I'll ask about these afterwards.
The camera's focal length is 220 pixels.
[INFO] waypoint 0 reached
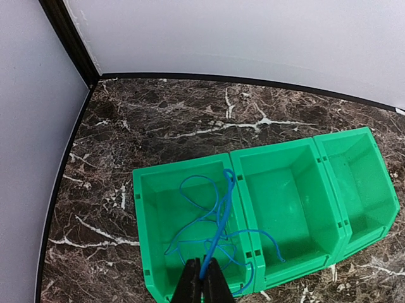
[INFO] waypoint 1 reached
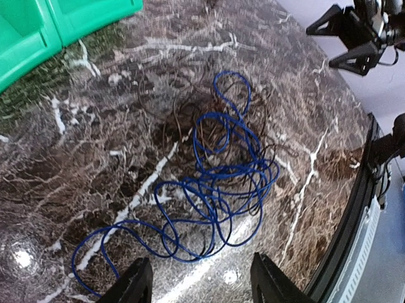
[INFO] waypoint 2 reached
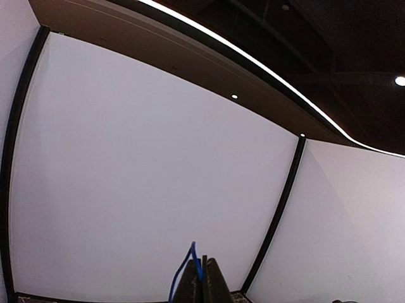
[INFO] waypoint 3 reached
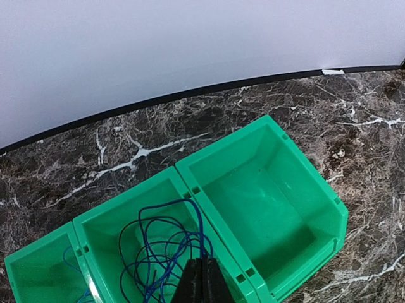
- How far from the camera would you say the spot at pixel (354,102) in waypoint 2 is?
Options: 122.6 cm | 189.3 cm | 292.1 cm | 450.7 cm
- 292.1 cm
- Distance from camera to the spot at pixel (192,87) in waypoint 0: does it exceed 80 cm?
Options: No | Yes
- No
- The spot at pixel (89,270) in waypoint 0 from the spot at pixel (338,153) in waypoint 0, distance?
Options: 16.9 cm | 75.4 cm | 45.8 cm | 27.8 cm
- 45.8 cm
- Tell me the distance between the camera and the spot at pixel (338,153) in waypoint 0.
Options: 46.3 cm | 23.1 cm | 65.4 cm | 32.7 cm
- 32.7 cm
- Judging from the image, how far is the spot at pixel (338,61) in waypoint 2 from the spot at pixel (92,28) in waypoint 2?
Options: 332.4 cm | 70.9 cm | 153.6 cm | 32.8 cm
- 332.4 cm
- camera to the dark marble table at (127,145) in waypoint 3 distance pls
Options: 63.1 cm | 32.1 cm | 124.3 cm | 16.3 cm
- 32.1 cm
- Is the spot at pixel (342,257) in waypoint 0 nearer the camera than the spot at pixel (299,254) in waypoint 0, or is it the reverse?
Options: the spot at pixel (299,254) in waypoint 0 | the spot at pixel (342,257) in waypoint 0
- the spot at pixel (342,257) in waypoint 0
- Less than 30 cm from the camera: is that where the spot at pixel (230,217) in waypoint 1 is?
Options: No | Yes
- Yes
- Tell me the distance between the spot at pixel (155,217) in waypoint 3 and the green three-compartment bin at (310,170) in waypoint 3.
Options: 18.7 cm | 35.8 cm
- 18.7 cm
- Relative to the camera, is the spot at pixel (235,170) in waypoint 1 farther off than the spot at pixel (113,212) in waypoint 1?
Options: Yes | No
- Yes
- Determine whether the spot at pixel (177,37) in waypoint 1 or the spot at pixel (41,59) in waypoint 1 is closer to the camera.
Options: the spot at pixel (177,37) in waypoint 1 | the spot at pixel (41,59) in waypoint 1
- the spot at pixel (41,59) in waypoint 1
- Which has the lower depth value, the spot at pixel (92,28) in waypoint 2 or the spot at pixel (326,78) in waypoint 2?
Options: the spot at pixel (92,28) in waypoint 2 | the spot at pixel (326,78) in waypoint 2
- the spot at pixel (92,28) in waypoint 2
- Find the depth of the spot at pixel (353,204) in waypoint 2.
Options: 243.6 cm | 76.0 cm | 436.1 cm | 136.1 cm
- 76.0 cm
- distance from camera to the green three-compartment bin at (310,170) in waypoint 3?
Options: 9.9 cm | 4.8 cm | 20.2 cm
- 20.2 cm
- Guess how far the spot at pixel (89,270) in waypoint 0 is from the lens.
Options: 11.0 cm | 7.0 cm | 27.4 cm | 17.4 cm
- 27.4 cm
